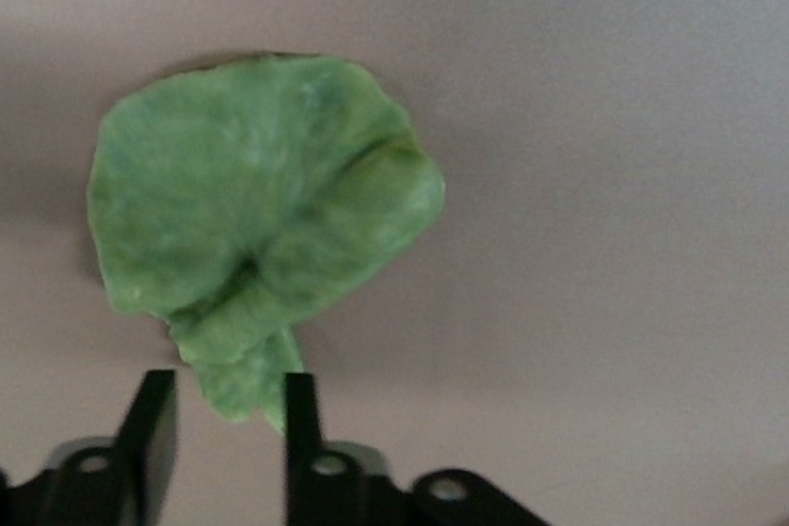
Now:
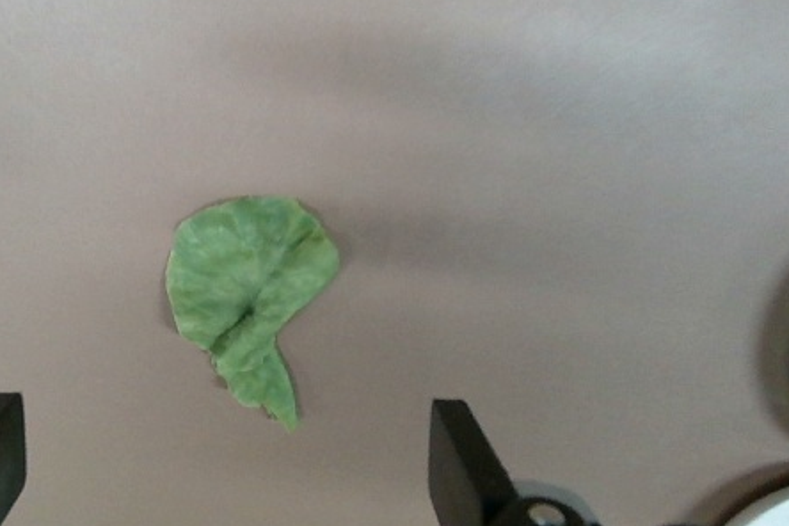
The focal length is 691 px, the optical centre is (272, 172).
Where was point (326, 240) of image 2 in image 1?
[422, 157]
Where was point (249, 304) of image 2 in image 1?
[250, 259]
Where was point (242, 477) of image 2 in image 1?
[212, 476]
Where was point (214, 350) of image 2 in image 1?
[174, 321]
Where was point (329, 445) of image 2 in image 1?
[353, 441]
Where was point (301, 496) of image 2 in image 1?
hidden
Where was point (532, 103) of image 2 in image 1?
out of view
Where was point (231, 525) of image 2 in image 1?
[191, 525]
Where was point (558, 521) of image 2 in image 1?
on the gripper
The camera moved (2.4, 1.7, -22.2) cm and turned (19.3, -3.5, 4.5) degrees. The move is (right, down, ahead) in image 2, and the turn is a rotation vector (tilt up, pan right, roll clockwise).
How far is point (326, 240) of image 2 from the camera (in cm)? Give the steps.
In image 1: (422, 157)
Lens distortion: small
Corrected for the turn = (422, 157) rotated by (-19.3, 3.5, -4.5) degrees = (484, 384)
Disparity in x = 484 - 326 = 158 px
Pixels from centre = 484 - 272 = 212 px
Depth = (focal length * move right - pixels from centre * move ahead) / disparity = (691 * 2.4 - 212 * (-22.2)) / 158 = (1658.4 - (-4706.4)) / 158 = 6364.8 / 158 = 40.3 cm
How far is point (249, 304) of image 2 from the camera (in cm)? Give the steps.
In image 1: (250, 259)
Lens distortion: small
Corrected for the turn = (250, 259) rotated by (-19.3, 3.5, -4.5) degrees = (310, 516)
Disparity in y = 516 - 304 = 212 px
Pixels from centre = 516 - 172 = 344 px
Depth = (focal length * move down - pixels from centre * move ahead) / disparity = (691 * 1.7 - 344 * (-22.2)) / 212 = (1174.7 - (-7636.8)) / 212 = 8811.5 / 212 = 41.6 cm
